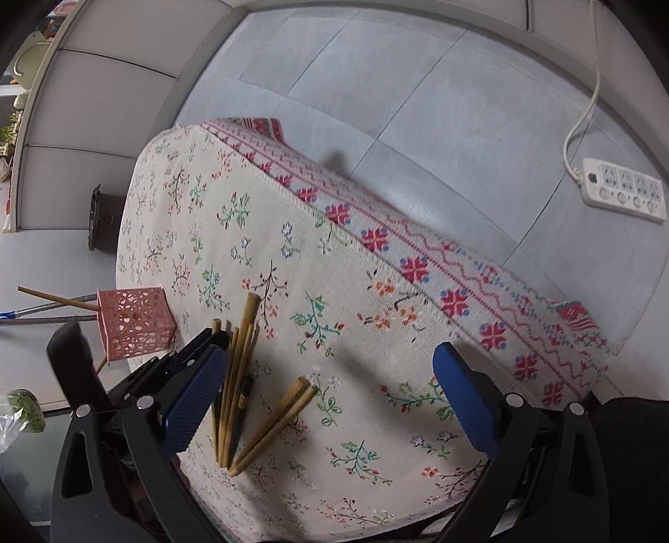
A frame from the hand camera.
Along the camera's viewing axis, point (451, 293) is 127 millimeters out.
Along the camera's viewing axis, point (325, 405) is 170 millimeters out.
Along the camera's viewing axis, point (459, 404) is 83 millimeters out.
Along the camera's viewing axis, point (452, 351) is 99 millimeters out.
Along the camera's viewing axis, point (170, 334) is 293 millimeters out.
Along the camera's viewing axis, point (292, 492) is 197 millimeters out.
